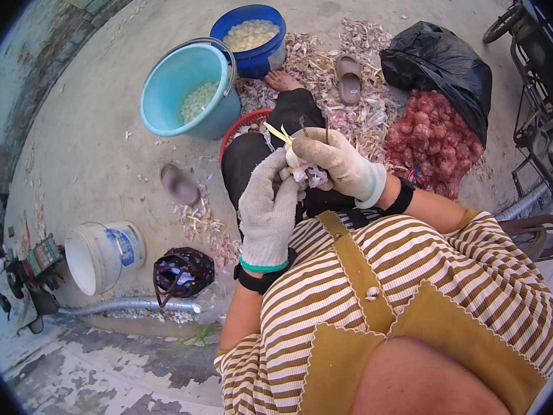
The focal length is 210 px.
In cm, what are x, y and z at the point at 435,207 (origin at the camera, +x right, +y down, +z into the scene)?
(22.4, -0.1, 23.9)

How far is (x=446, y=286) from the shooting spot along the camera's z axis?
0.128 meters

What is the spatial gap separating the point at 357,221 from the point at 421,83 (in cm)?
62.6

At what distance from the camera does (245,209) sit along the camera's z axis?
24.7cm

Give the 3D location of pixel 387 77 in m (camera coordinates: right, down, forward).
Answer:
(0.434, -0.516, 0.638)

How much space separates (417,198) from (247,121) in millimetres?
618

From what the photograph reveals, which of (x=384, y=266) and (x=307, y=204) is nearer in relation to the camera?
(x=384, y=266)

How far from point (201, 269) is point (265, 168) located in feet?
2.189

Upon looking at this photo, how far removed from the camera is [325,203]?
0.376 m

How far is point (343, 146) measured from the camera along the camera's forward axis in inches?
9.42

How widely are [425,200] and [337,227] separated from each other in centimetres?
14.4

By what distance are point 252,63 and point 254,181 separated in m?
0.623

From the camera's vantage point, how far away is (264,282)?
273 millimetres

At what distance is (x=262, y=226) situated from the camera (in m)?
0.247

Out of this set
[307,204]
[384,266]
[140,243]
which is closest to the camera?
[384,266]

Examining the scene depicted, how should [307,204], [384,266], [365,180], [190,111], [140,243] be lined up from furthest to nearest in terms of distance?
[140,243], [190,111], [307,204], [365,180], [384,266]

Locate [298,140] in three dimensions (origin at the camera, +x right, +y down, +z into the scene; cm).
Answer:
(2.3, -7.2, 21.9)

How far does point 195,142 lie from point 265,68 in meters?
0.414

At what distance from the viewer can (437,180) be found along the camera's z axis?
68.7 centimetres

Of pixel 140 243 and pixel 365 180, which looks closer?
pixel 365 180

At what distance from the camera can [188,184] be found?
2.746ft

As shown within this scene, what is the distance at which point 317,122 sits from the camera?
0.448 meters
